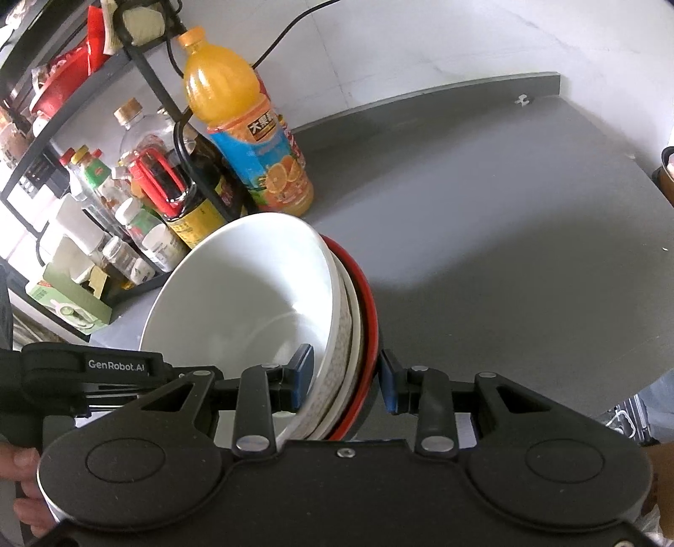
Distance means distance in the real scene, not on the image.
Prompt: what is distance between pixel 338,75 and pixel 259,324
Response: Somewhere around 0.424 m.

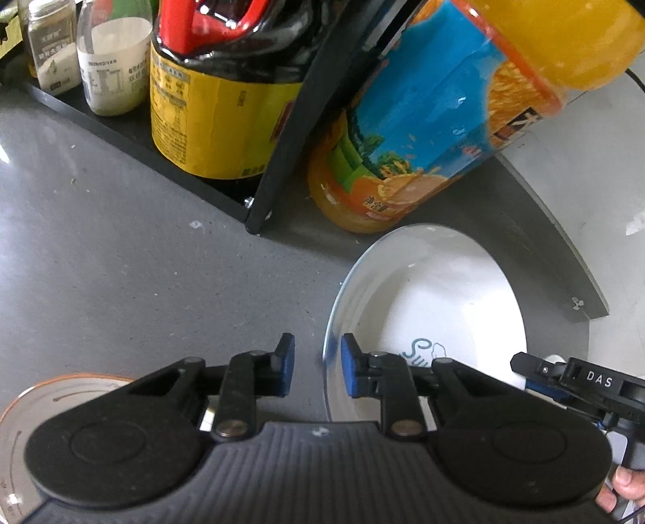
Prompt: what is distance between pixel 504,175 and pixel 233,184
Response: Somewhere around 0.299 m.

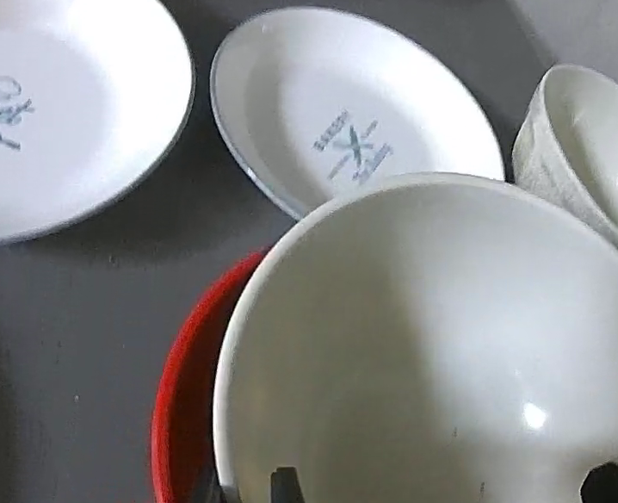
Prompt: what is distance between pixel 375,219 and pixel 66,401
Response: Somewhere around 0.151 m.

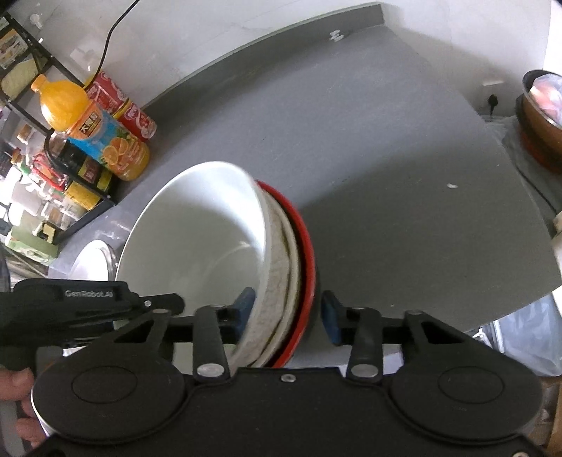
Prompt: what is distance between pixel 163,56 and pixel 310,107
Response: Somewhere around 0.339 m.

